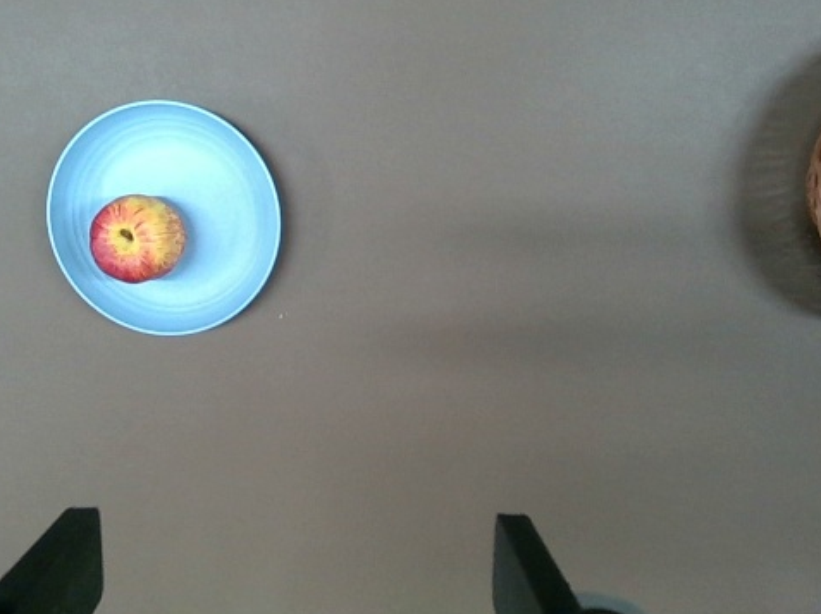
<question>How wide do my fingers need to spread to hold the apple located at [138, 233]?
[A] 11.5 cm [B] 18.1 cm [C] 4.6 cm [D] 7.3 cm</question>
<answer>D</answer>
<question>how far is it the plate located at [169, 150] to the apple located at [138, 233]
[A] 8.8 cm [B] 19.2 cm [C] 4.0 cm</question>
<answer>A</answer>
<question>Could you tell me whether the plate located at [169, 150] would fit into a gap 30 cm wide?
[A] Yes [B] No</question>
<answer>A</answer>
